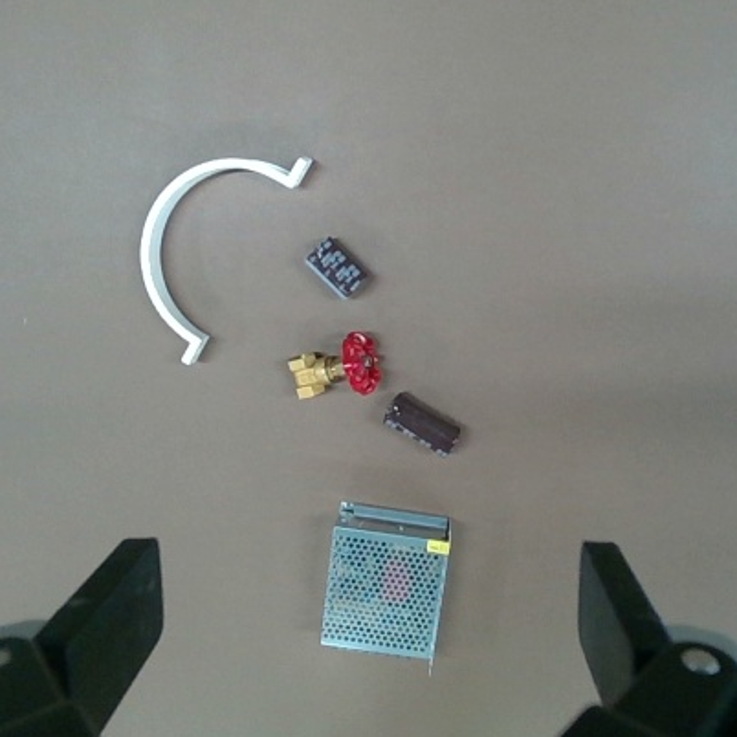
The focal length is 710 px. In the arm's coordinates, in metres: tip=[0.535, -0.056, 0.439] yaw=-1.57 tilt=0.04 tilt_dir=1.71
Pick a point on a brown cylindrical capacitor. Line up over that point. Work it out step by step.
Brown cylindrical capacitor: at (426, 422)
Spot straight below the gripper: (422, 336)
Gap right in the picture ≈ 0.003 m
Gap up in the picture ≈ -0.071 m
Picture right, in the arm's axes = (cos(yaw), sin(yaw)) = (cos(-1.57), sin(-1.57)) = (0.001, -1.000)
Picture up, in the arm's axes = (-sin(yaw), cos(yaw)) = (1.000, 0.001)
Move = gap right × picture right + gap up × picture up = 0.003 × (0.001, -1.000) + (-0.071) × (1.000, 0.001) = (-0.071, -0.003) m
Goal = tip + move = (0.535, -0.056) + (-0.071, -0.003) = (0.464, -0.059) m
Distance to move = √((-0.071)² + (-0.003)²) = 0.071 m
Lined up already (within 0.02 m)? 0.071 ≥ 0.02, so no
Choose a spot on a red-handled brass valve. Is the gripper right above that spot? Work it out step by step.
Red-handled brass valve: at (338, 369)
Spot straight below the gripper: (422, 336)
Gap right in the picture ≈ -0.069 m
Gap up in the picture ≈ -0.024 m
Picture right, in the arm's axes = (cos(yaw), sin(yaw)) = (cos(-1.57), sin(-1.57)) = (0.001, -1.000)
Picture up, in the arm's axes = (-sin(yaw), cos(yaw)) = (1.000, 0.001)
Move = gap right × picture right + gap up × picture up = -0.069 × (0.001, -1.000) + (-0.024) × (1.000, 0.001) = (-0.024, 0.069) m
Goal = tip + move = (0.535, -0.056) + (-0.024, 0.069) = (0.511, 0.013) m
Distance to move = √((-0.024)² + 0.069²) = 0.073 m
Lined up (within 0.02 m)? 0.073 ≥ 0.02, so no
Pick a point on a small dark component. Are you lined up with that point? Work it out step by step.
Small dark component: at (338, 266)
Spot straight below the gripper: (422, 336)
Gap right in the picture ≈ -0.066 m
Gap up in the picture ≈ 0.061 m
Picture right, in the arm's axes = (cos(yaw), sin(yaw)) = (cos(-1.57), sin(-1.57)) = (0.001, -1.000)
Picture up, in the arm's axes = (-sin(yaw), cos(yaw)) = (1.000, 0.001)
Move = gap right × picture right + gap up × picture up = -0.066 × (0.001, -1.000) + 0.061 × (1.000, 0.001) = (0.061, 0.066) m
Goal = tip + move = (0.535, -0.056) + (0.061, 0.066) = (0.596, 0.010) m
Distance to move = √(0.061² + 0.066²) = 0.090 m
Lined up (within 0.02 m)? 0.090 ≥ 0.02, so no
